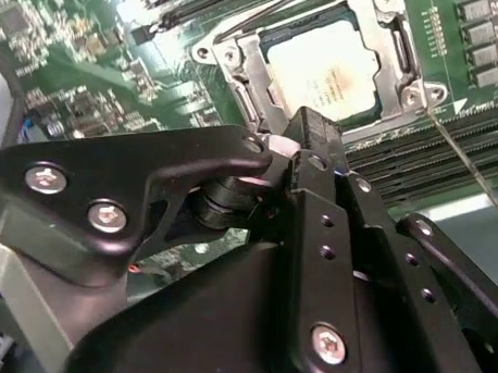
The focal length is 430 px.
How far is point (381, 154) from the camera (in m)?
0.217
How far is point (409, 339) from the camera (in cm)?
7.8
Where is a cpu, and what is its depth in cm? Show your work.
Position in the image: (322, 73)
Opposite edges: (276, 85), (377, 62)
Size in the image = sqrt((377 - 276)^2 + (85 - 62)^2) = 104 px
Physical size ≈ 4.6 cm
Depth = focal length * physical size / size in the image = 430 * 4.6 / 104 = 19.0 cm
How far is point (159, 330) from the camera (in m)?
0.061
